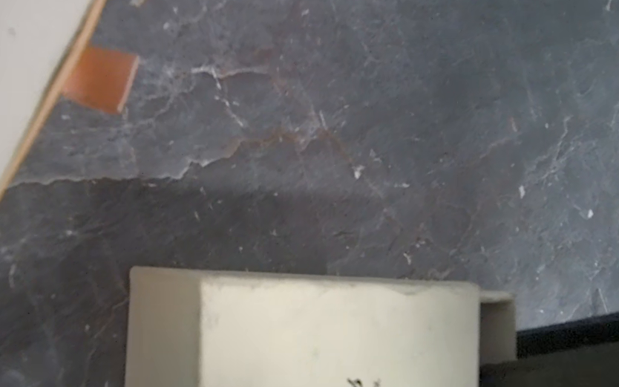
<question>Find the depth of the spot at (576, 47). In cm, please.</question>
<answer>25.4</answer>
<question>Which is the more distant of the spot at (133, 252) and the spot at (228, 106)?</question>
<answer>spot at (228, 106)</answer>
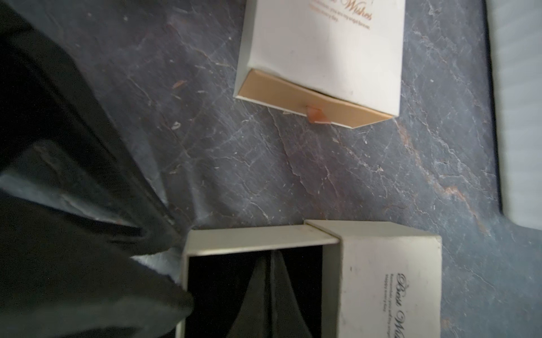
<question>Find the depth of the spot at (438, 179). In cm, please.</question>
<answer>17.8</answer>
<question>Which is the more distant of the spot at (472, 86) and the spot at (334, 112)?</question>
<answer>spot at (472, 86)</answer>
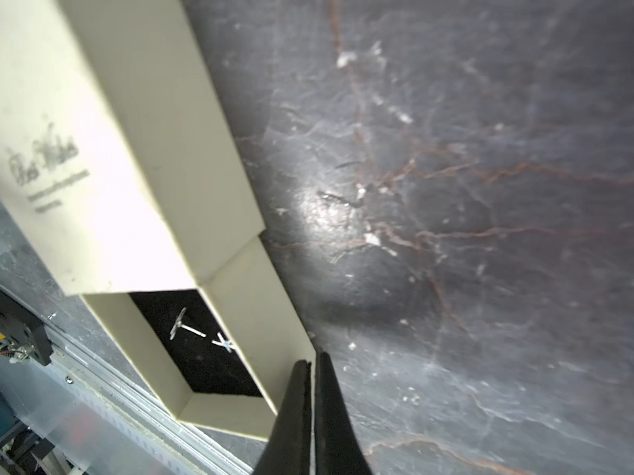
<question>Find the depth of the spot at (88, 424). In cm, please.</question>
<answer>34.7</answer>
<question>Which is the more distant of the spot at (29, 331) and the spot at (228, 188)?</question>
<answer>spot at (29, 331)</answer>
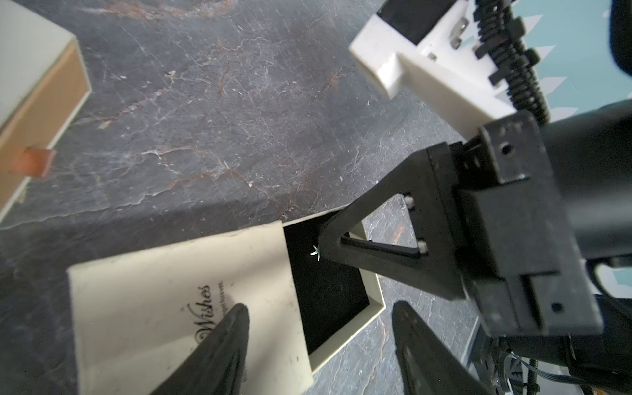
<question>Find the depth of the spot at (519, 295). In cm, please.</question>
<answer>7.8</answer>
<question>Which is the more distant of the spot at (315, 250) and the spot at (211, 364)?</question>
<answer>spot at (315, 250)</answer>
